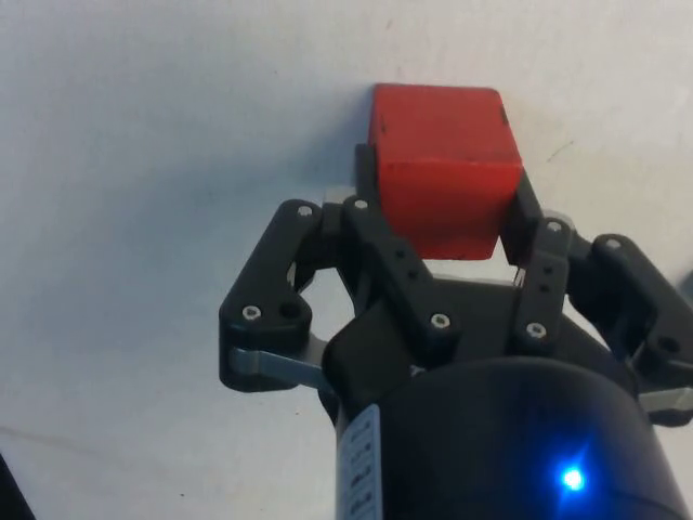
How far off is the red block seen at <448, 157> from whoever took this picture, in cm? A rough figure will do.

23 centimeters

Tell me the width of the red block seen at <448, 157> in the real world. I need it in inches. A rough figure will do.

2 inches

